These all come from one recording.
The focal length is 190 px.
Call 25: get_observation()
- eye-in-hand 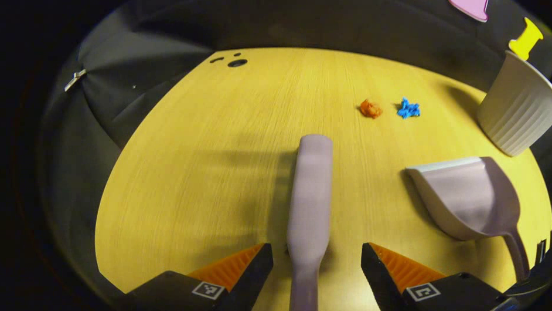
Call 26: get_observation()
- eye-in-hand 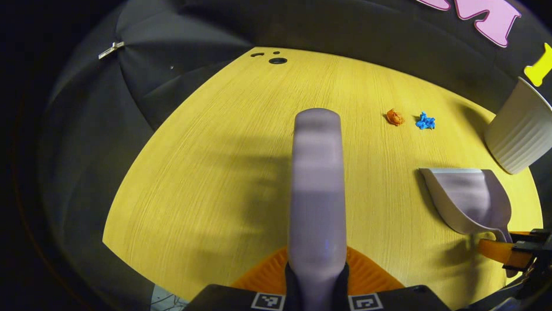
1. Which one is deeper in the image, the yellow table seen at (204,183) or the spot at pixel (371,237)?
yellow table seen at (204,183)
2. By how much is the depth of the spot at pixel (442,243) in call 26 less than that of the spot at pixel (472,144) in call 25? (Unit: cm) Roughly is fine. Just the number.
6
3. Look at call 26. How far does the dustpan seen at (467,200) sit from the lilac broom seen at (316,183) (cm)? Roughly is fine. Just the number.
32
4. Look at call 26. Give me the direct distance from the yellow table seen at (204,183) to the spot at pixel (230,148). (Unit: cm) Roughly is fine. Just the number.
7
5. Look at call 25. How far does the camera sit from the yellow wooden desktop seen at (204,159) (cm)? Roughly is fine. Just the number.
25
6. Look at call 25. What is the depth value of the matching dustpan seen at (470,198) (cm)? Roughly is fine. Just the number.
15
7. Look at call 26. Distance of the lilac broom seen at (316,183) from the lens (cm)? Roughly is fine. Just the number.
11
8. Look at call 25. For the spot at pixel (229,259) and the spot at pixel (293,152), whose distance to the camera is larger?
spot at pixel (293,152)
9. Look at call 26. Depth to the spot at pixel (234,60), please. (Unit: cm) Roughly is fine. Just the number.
51
